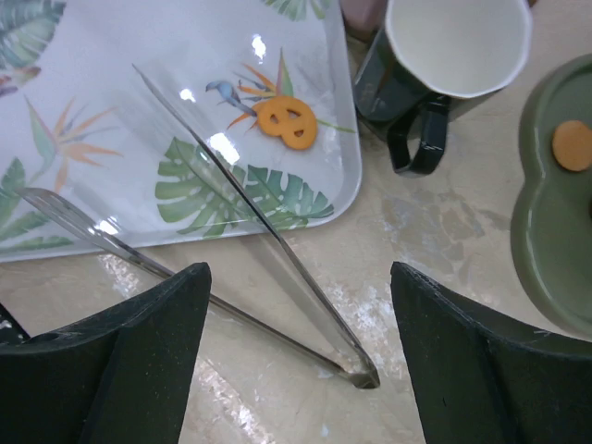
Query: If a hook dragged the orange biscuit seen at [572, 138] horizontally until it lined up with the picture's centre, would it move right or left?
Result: left
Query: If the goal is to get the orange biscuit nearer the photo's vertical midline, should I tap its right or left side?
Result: right
